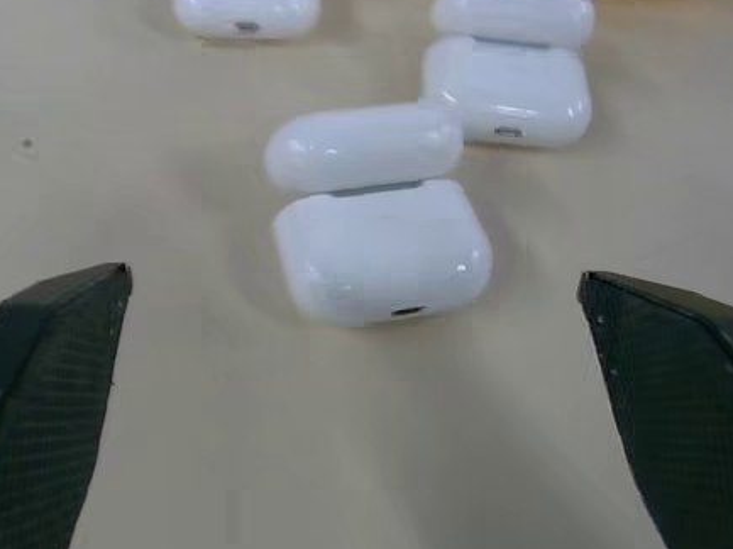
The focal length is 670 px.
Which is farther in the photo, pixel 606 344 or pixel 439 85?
pixel 439 85

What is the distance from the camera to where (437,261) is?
175 millimetres

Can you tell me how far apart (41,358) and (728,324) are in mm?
74

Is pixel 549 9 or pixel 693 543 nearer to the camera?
pixel 693 543

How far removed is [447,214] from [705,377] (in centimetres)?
11.2

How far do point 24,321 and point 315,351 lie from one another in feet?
0.324

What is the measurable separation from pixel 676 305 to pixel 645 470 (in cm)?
2.1

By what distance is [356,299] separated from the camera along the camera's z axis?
0.554 ft

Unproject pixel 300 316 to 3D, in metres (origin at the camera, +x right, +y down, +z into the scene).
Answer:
(-0.017, 0.010, 0.170)

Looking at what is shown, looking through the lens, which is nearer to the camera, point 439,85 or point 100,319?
point 100,319

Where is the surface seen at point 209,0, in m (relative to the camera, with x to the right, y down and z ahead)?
(-0.054, -0.093, 0.220)

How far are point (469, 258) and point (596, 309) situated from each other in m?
0.076

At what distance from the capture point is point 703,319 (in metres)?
0.079

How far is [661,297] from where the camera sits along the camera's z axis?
8.8cm

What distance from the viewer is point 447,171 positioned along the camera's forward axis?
193 millimetres

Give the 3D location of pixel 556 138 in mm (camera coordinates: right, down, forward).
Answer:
(58, -42, 209)

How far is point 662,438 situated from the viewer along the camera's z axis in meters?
0.082

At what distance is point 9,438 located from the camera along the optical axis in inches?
2.35

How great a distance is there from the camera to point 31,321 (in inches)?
2.76

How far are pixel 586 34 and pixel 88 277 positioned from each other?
19.2cm

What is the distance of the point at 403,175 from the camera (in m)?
0.187
